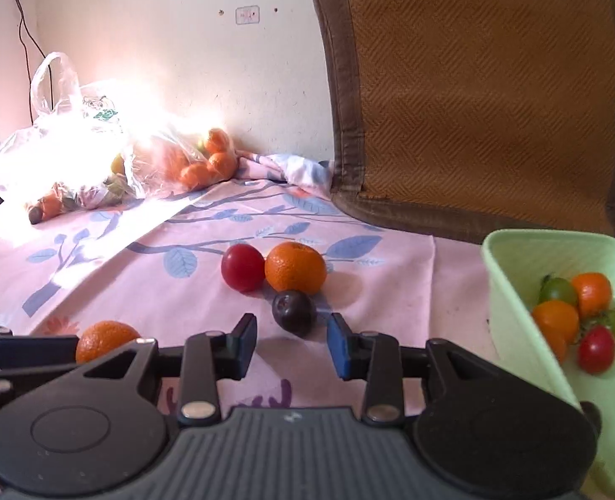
**Question:** From the camera, how far is the point at x=464, y=132?
[1] 18.2 cm
[2] 44.5 cm
[3] 28.5 cm
[4] 11.7 cm
**Answer:** [3]

**Question:** From the camera, how far is the dark plum located at x=294, y=313?
[1] 8.8 cm
[2] 16.1 cm
**Answer:** [2]

**Question:** From the camera, how far is the point at x=156, y=142?
[1] 19.9 cm
[2] 33.6 cm
**Answer:** [2]

**Question:** From the camera, how far is the point at x=411, y=136?
[1] 31.6 cm
[2] 54.3 cm
**Answer:** [1]

